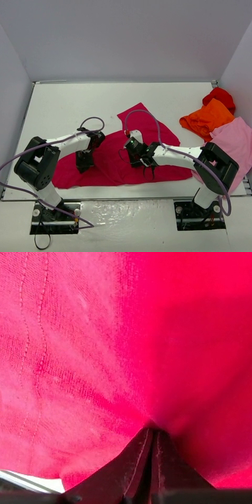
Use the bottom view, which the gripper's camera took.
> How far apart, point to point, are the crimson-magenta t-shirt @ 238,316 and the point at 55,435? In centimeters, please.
~11.7 centimeters
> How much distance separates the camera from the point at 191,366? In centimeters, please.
~10.7 centimeters
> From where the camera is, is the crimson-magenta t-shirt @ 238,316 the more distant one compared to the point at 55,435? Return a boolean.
false
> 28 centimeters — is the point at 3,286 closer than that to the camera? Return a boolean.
true
